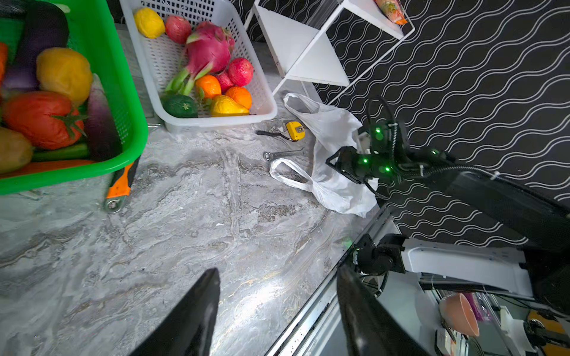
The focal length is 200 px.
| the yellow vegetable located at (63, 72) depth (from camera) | 30 cm. |
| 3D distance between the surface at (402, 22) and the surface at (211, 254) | 66 cm. |
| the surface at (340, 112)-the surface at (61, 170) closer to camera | The surface at (61, 170). |
